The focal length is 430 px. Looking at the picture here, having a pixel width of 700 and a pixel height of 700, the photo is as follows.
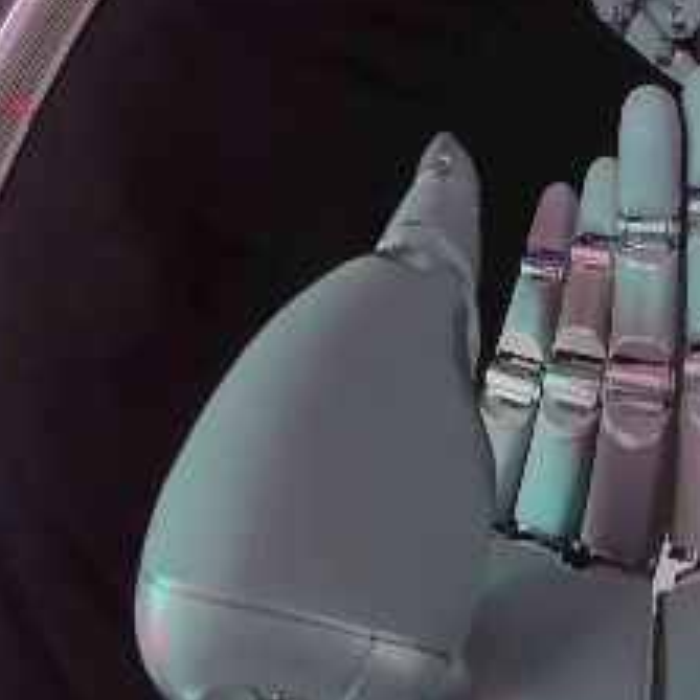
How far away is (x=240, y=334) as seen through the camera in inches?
28.53

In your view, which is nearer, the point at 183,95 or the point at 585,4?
the point at 585,4

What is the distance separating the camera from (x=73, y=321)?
86.7 cm

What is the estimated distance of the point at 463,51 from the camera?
663 millimetres

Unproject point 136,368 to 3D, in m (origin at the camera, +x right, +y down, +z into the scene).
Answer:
(-0.417, 0.037, 0.790)

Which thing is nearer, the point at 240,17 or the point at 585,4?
the point at 585,4

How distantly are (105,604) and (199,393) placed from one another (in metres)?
0.42

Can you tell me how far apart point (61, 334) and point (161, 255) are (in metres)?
0.33

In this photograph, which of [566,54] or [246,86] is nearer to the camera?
[566,54]

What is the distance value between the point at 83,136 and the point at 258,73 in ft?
1.82

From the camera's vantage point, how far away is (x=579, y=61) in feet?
1.93

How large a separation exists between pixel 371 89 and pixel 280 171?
0.20 m

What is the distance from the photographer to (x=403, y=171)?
670 mm

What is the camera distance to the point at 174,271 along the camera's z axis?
0.79m

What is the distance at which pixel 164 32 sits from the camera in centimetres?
94.0

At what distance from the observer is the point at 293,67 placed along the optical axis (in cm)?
77.6

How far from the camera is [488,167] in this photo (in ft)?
2.05

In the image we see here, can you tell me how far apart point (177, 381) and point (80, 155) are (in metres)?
0.62

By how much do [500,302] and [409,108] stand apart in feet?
1.04

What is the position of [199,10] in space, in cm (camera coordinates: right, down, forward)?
(-40.9, -66.1, 91.1)

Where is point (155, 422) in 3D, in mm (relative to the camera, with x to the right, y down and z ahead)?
(-362, 111, 759)
